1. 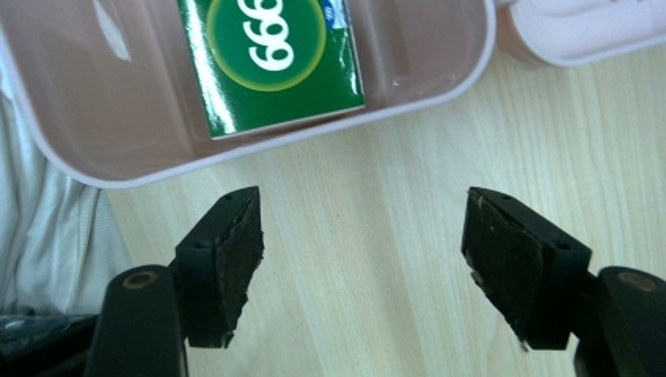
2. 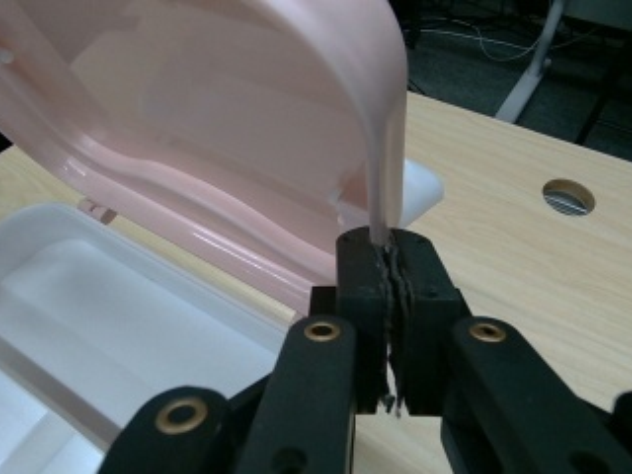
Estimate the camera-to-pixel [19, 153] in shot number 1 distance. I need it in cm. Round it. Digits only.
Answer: 25
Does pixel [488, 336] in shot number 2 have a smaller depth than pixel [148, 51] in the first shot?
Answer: yes
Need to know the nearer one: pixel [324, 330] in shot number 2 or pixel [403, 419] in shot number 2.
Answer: pixel [324, 330] in shot number 2
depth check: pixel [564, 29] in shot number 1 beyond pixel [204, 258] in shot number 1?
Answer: yes
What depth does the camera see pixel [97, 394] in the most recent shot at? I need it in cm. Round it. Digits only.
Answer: 21
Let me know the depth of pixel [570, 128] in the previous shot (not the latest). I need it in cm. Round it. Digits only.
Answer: 26
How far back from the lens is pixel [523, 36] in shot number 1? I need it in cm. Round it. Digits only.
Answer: 12
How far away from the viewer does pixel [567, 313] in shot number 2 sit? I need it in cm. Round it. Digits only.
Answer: 33
